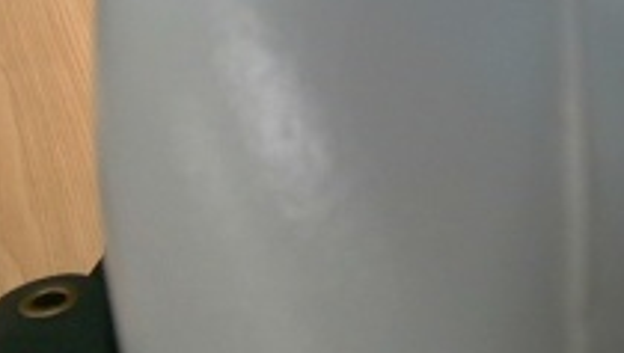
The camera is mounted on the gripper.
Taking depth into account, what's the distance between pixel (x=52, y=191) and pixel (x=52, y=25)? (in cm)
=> Roughly 12.4 centimetres in a straight line.
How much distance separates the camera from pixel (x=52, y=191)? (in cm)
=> Approximately 34.0 centimetres.
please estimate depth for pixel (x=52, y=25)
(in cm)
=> Estimated at 40.6 centimetres.
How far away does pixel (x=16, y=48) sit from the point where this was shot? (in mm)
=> I'd say 395 millimetres.
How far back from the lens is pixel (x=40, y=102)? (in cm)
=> 37.2 centimetres, roughly.
